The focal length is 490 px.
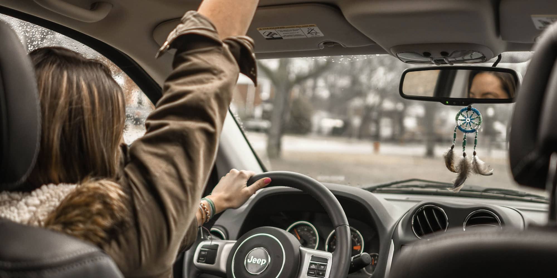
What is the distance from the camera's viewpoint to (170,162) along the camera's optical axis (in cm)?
110

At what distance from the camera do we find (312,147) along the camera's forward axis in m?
17.8

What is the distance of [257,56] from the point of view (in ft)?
9.68

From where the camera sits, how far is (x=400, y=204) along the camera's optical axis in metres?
2.68

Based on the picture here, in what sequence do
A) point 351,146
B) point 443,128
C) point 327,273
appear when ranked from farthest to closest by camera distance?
point 351,146 → point 443,128 → point 327,273

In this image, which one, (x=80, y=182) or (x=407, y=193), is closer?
(x=80, y=182)

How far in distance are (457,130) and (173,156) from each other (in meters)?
1.69

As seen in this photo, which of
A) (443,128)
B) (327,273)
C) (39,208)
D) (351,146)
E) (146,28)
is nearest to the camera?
(39,208)

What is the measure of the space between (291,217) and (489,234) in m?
1.96

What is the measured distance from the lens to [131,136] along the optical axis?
2783 mm

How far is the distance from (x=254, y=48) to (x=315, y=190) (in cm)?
102

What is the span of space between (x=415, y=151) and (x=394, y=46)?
41.8 feet

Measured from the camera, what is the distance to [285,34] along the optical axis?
2.52 m

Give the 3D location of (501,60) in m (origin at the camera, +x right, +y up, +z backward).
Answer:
(1.14, 0.41, -2.51)

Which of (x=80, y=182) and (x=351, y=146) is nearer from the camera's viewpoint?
(x=80, y=182)

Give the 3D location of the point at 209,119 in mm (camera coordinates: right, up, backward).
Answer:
(-160, 46, -1138)

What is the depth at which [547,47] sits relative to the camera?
0.84 metres

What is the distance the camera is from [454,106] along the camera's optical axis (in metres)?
2.38

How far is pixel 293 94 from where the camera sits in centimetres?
1630

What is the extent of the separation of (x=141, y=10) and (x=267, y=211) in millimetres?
1281

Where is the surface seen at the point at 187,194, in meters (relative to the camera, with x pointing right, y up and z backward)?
(-0.21, -0.13, -1.12)

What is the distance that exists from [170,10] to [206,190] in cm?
117

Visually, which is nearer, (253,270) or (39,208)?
(39,208)
